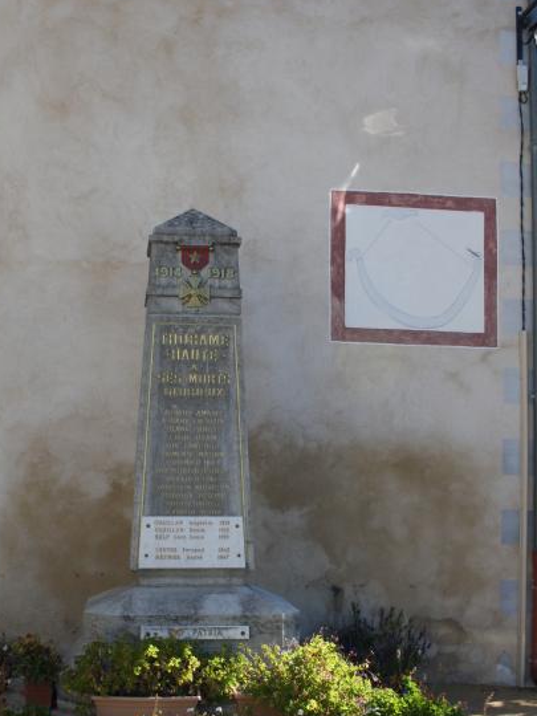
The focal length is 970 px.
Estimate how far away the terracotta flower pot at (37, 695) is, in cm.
543.8
